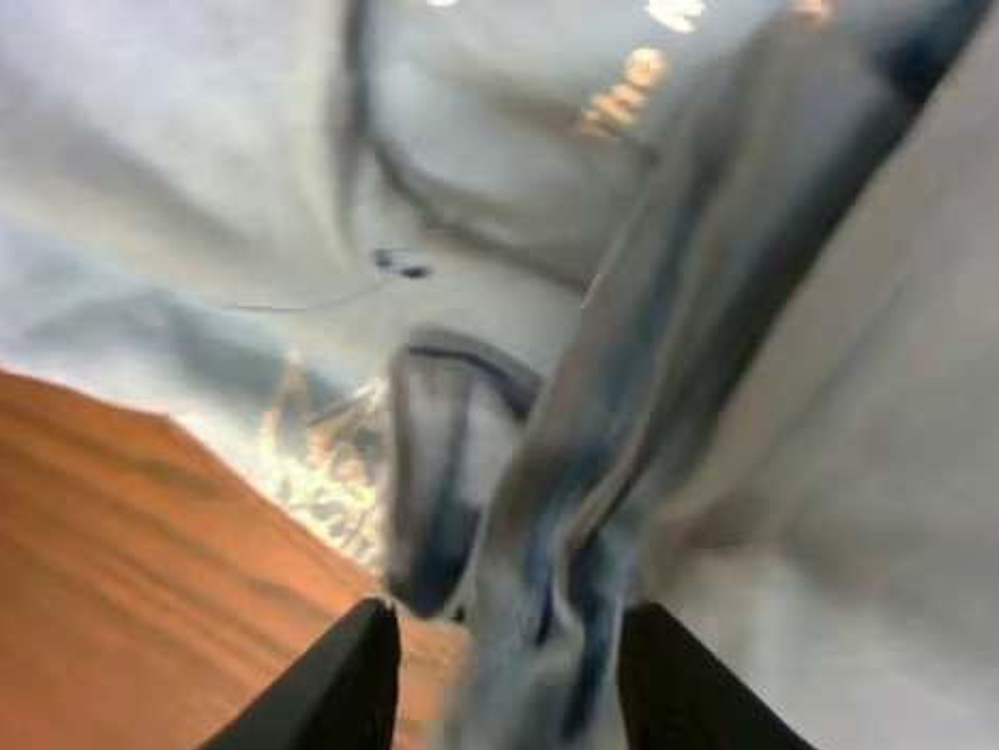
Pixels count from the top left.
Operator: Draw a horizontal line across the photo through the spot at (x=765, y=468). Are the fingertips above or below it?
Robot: Below.
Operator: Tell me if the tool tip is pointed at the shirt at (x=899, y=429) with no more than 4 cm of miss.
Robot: Nope.
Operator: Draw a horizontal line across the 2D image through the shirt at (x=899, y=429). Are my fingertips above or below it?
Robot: Below.
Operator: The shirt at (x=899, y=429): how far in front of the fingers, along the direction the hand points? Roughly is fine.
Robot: 2 in.
